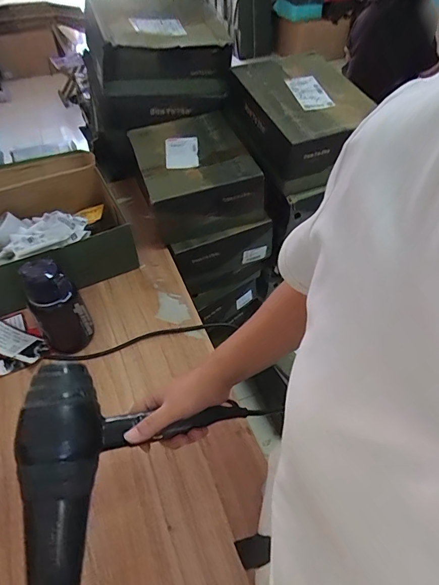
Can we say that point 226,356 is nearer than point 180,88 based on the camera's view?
Yes

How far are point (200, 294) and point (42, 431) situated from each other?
69.2cm

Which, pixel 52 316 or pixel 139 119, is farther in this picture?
pixel 139 119

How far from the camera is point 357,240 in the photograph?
240 millimetres

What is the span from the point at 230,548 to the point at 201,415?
8.61 inches

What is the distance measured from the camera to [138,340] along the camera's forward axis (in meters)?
0.78

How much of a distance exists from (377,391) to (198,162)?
854 mm

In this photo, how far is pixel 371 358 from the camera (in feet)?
0.71

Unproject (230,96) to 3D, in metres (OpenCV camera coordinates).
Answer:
(0.027, -0.485, 0.992)

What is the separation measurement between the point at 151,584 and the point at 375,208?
545 mm

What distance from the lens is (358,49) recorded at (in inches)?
88.56

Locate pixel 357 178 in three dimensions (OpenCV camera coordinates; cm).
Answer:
(8.6, -7.1, 25.1)

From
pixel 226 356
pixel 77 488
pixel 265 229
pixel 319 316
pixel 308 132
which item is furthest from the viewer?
pixel 265 229

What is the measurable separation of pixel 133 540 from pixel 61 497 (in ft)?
0.69

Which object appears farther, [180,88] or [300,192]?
[180,88]

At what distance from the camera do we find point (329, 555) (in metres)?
0.24

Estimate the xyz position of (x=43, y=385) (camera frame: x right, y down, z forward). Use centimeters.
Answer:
(-18.9, 10.0, 43.1)

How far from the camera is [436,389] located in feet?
0.60

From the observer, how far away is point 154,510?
0.58 m

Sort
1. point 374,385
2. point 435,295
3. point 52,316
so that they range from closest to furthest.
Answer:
point 435,295
point 374,385
point 52,316

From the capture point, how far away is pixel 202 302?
113.4 cm

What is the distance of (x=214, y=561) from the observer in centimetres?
53.9

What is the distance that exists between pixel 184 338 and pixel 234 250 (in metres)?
0.32
